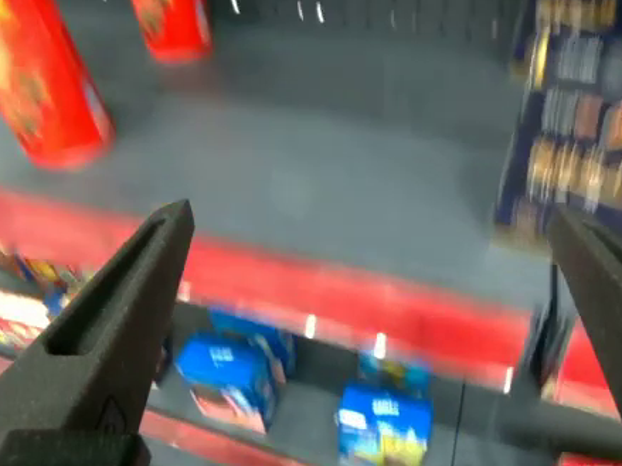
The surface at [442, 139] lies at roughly 0.347 metres from the camera.
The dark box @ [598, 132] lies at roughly 0.196 metres from the camera.
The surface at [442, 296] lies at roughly 0.250 metres from the camera.
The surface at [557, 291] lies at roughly 0.244 metres from the camera.
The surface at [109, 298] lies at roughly 0.091 metres from the camera.
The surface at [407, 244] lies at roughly 0.277 metres from the camera.
